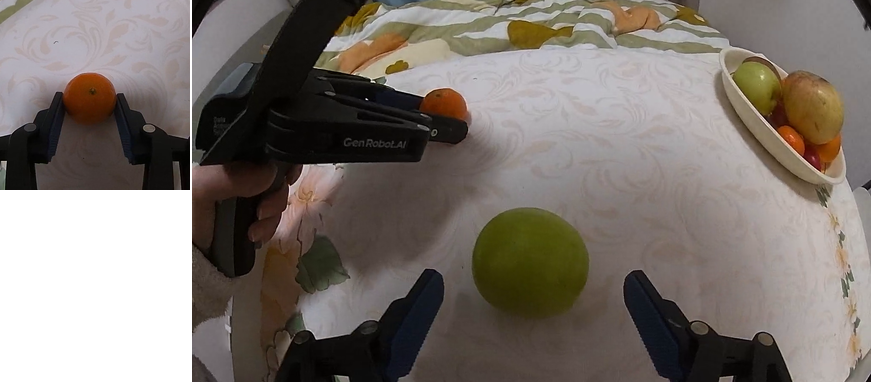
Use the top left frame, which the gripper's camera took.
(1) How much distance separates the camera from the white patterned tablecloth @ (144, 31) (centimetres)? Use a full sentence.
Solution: Along the camera's viewing axis, the white patterned tablecloth @ (144, 31) is 14.9 cm out.
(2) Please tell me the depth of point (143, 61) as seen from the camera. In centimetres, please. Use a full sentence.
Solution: Seen from the camera, point (143, 61) lies at a depth of 14.2 cm.
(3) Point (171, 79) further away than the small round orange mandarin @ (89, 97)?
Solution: Yes
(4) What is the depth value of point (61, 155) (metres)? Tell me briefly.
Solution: Measured from the camera, point (61, 155) is 0.122 m away.
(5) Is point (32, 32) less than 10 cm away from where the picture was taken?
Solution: No
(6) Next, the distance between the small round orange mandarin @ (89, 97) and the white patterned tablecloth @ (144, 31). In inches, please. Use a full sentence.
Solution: The straight-line distance between the small round orange mandarin @ (89, 97) and the white patterned tablecloth @ (144, 31) is 3.8 in.
